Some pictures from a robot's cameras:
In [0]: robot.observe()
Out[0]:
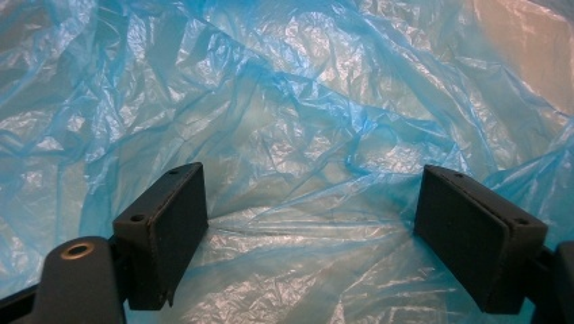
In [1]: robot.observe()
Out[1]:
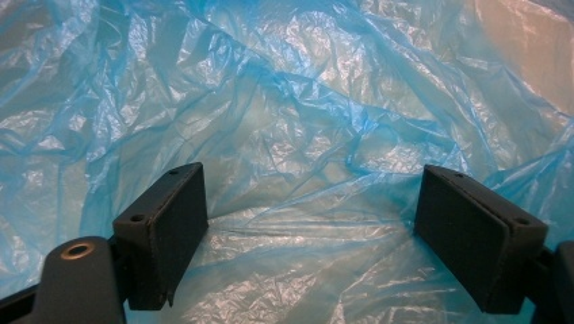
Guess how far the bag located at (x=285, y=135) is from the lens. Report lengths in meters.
0.128 meters
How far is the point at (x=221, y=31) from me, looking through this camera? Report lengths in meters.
0.150 meters
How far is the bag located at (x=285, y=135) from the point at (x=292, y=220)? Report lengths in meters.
0.036 meters
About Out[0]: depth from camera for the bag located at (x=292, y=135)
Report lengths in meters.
0.131 meters
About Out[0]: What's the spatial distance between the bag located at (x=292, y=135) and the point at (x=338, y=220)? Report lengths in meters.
0.042 meters
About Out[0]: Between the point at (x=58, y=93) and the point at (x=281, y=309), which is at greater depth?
the point at (x=58, y=93)
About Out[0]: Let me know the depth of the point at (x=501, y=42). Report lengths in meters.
0.153 meters
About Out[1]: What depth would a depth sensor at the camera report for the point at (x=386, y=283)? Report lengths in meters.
0.109 meters
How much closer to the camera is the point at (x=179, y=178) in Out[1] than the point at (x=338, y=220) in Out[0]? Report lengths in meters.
0.036 meters
